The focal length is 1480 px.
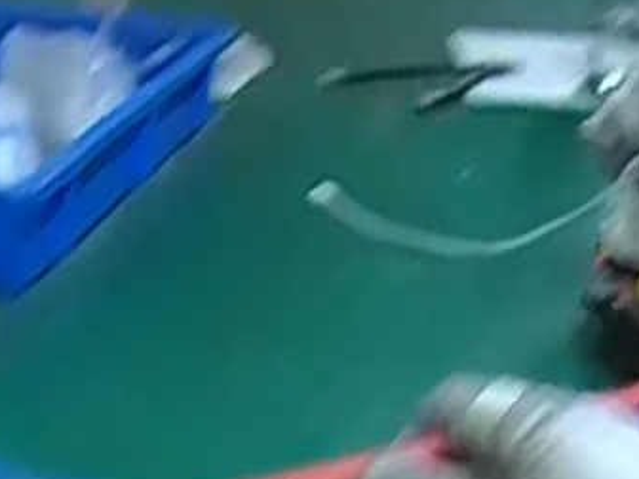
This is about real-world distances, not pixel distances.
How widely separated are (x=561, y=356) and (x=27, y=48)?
43.4 cm

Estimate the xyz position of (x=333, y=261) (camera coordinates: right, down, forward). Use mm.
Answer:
(10, 15, 1009)

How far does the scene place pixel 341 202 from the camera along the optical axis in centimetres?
108.6

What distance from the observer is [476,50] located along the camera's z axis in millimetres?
1499

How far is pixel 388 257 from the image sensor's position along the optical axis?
0.996 meters

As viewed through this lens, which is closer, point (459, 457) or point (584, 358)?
point (459, 457)

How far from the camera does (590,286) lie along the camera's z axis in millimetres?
911

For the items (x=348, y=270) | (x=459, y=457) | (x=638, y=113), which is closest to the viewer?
(x=459, y=457)

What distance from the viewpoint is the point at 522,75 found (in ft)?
4.576

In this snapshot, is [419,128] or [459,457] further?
[419,128]

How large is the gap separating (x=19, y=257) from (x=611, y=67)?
719 millimetres

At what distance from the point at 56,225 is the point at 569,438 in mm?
581

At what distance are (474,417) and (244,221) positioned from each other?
0.599m

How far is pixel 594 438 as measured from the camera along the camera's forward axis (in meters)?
0.394

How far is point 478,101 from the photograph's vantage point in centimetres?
138.3

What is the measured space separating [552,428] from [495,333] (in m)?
0.536

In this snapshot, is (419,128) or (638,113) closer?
(638,113)

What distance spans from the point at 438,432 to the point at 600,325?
51.0cm

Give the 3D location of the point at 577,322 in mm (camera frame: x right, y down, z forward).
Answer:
(159, 51, 918)

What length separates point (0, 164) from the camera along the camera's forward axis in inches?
36.00

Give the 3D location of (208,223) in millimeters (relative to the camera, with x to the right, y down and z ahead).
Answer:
(-73, -11, 975)

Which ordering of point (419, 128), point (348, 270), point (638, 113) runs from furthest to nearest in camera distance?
1. point (419, 128)
2. point (348, 270)
3. point (638, 113)

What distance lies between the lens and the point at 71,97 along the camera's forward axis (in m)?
1.049
